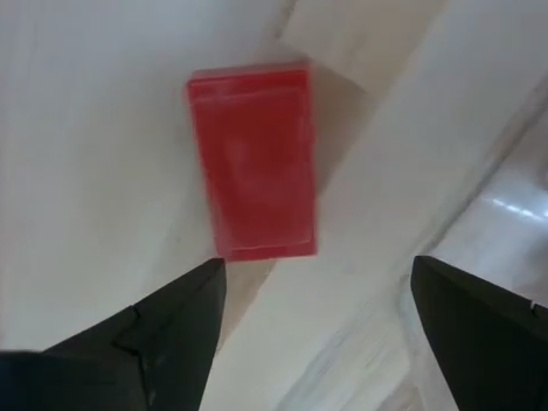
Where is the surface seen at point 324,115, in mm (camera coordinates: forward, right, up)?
(128, 17, 31)

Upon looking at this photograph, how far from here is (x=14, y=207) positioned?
0.142 meters

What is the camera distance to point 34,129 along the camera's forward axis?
0.128 metres

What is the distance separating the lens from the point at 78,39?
0.114m

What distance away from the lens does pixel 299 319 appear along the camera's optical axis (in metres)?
0.178

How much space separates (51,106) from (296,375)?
0.165m

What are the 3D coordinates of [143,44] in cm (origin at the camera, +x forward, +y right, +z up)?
(11.6, -3.9, 4.8)

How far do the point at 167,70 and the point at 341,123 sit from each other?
59 mm

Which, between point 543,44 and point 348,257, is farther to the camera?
point 348,257

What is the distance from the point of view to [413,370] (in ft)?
0.660

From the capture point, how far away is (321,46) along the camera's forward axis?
0.117 m

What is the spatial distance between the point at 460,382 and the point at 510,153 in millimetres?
95

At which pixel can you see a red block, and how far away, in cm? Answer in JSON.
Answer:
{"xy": [252, 161], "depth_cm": 12.0}

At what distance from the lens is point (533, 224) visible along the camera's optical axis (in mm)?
155

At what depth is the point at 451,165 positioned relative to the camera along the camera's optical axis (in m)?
0.140

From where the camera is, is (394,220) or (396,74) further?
(394,220)

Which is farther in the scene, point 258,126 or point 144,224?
point 144,224

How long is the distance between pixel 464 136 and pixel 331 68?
56mm
